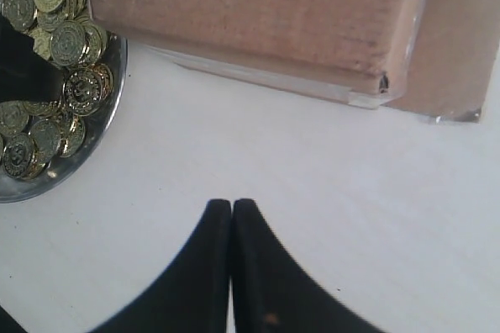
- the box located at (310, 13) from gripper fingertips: 83mm
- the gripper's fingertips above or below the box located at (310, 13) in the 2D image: below
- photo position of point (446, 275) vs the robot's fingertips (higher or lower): lower
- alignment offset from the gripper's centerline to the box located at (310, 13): right by 31mm, then up by 54mm
